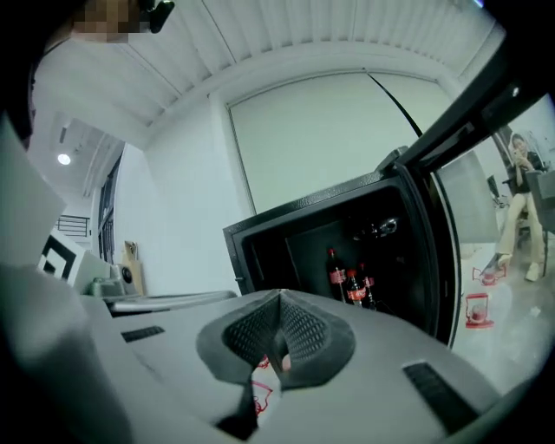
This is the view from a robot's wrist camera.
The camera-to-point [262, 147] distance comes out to 106.7 centimeters.
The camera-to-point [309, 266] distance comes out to 53.0 centimeters.
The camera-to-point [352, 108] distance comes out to 99.9 centimeters.
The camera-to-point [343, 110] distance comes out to 101.1 centimeters.
